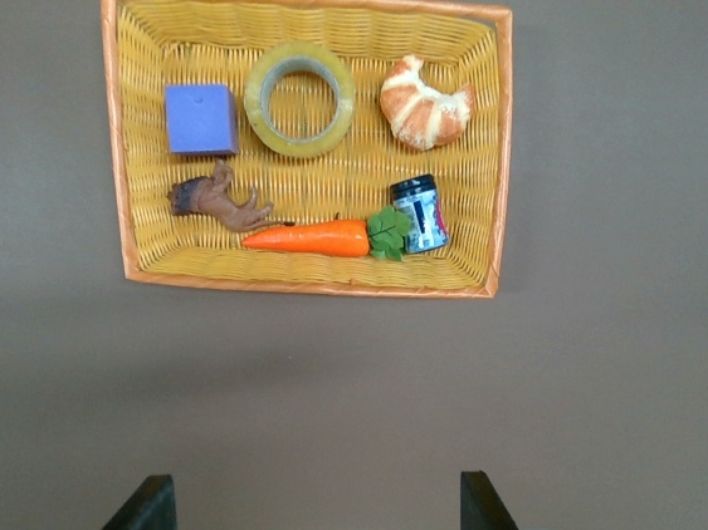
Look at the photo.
- Could you estimate how far the tape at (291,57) is from the fingertips of the gripper, in centimeters? Answer in a sentence.
- The gap from the gripper tips to the tape is around 44.2 cm.
- Approach-axis distance from fingertips to the croissant, please. (in centimeters) Answer in a sentence.
- The forward distance from the fingertips along the gripper's axis to the croissant is 35.5 cm.
- Which way must you shift to be aligned with the croissant: left or right? Answer in a sentence.
- The side of the gripper that the croissant is on is the right.
- Check the wrist cam and decide if the hand goes up or down to aim at the croissant. Answer in a sentence.
- In image space, the end effector points at the croissant after moving up.
